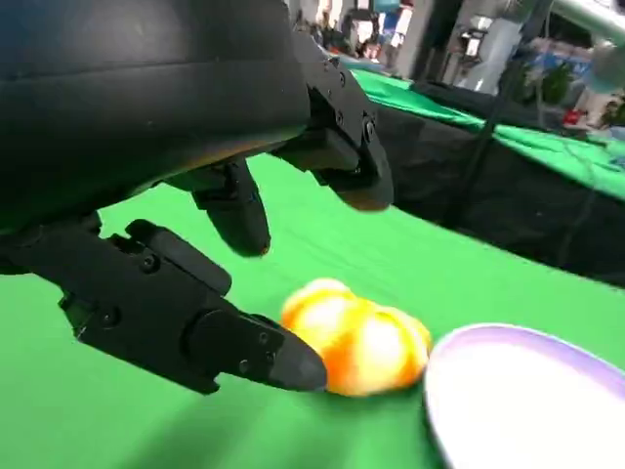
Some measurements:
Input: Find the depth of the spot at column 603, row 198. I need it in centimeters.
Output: Approximately 74.2cm.
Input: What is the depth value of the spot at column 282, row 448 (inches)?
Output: Maybe 8.2in.
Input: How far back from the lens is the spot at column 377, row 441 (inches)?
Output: It's about 8.8in away.
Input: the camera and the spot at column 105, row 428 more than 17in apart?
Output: nope
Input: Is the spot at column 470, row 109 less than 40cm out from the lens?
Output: nope
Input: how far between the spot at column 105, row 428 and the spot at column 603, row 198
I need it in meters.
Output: Roughly 0.878m in a straight line.
